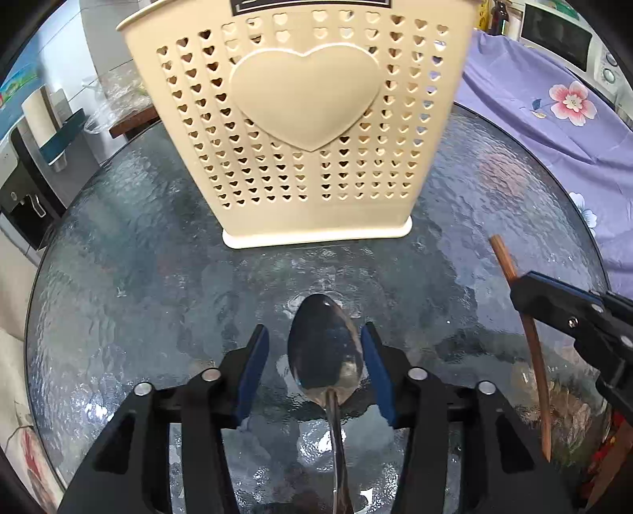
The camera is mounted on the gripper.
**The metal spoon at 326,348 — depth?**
4.4 inches

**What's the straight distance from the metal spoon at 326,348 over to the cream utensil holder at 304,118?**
4.1 inches

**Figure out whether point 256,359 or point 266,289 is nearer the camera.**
point 256,359

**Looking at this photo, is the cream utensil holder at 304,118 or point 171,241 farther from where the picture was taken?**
point 171,241

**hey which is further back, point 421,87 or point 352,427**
point 352,427

